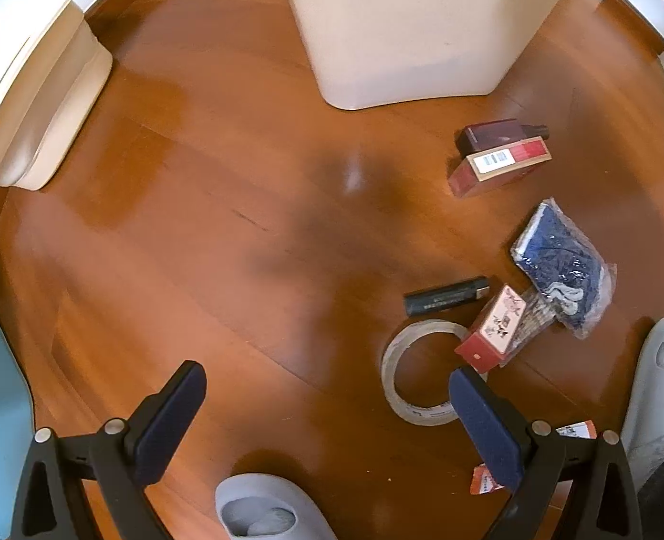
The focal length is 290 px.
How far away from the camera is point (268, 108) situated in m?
0.29

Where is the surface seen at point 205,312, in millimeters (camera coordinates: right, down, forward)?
(-130, 42, 281)

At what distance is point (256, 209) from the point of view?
286mm

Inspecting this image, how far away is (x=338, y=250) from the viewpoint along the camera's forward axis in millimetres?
277

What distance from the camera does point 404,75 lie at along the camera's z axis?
22.9cm

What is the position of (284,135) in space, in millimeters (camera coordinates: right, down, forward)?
(-50, -144, 290)

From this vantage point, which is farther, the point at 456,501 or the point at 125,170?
the point at 125,170

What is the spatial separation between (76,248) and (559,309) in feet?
1.94

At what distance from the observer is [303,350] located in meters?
0.27

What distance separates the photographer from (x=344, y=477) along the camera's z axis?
257mm

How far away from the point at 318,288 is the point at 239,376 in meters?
0.12

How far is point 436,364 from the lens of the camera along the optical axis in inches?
9.99

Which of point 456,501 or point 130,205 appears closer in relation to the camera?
point 456,501

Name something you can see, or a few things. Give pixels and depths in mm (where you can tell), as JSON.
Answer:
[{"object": "dark bottle", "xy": [500, 132], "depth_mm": 225}, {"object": "tape roll", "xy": [412, 411]}, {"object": "red box", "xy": [500, 162], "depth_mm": 205}, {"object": "orange wrapper", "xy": [573, 431]}, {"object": "blue plastic bag", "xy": [564, 263], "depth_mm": 220}, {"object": "black lighter", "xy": [446, 296], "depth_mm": 237}]

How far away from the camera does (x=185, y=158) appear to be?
296 millimetres

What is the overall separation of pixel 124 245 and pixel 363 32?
33.8cm

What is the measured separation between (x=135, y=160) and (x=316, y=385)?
1.155 feet
